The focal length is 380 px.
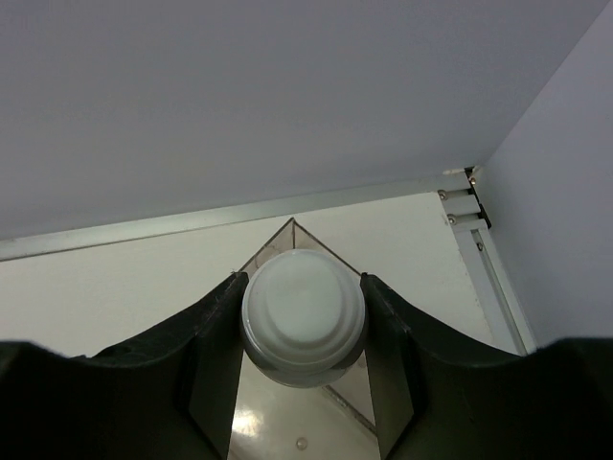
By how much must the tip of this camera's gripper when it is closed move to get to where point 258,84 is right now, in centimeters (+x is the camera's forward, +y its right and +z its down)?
(10.8, -3.1, -11.9)

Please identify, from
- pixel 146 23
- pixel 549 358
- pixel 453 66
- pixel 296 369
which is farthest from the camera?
pixel 453 66

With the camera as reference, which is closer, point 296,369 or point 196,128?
point 296,369

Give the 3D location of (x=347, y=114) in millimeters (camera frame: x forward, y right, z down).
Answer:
(302, 35, -91)

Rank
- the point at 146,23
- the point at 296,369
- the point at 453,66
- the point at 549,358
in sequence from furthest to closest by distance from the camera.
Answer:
the point at 453,66
the point at 146,23
the point at 296,369
the point at 549,358

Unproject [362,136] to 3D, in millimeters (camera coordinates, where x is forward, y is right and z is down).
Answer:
(331, 52, -81)

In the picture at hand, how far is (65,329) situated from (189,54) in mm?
255

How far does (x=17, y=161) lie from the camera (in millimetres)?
281

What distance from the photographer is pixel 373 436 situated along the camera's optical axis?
28.9cm

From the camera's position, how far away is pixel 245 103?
27.0 centimetres

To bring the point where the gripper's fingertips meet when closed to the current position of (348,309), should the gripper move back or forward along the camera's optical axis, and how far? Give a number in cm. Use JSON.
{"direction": "back", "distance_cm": 4.9}

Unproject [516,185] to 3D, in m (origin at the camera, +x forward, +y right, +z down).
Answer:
(0.365, 0.208, -0.042)

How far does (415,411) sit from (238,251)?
0.977 ft

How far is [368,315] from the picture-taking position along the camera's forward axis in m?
0.119

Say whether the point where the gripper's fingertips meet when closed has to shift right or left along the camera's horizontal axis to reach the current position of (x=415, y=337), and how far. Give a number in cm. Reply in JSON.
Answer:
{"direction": "right", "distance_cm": 2.4}

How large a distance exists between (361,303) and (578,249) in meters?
0.285

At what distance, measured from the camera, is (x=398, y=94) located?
0.290 metres

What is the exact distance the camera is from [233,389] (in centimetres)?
11.6

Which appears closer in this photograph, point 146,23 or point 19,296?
point 146,23

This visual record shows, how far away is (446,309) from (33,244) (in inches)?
15.55

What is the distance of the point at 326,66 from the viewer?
0.252m

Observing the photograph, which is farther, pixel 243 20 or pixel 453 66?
pixel 453 66

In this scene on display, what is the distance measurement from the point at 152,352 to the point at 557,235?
1.158 ft

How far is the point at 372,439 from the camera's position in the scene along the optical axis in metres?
0.289

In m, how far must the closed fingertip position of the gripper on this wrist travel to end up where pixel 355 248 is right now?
0.216

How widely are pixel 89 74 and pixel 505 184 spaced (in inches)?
14.68

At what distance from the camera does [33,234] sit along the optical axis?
0.368m
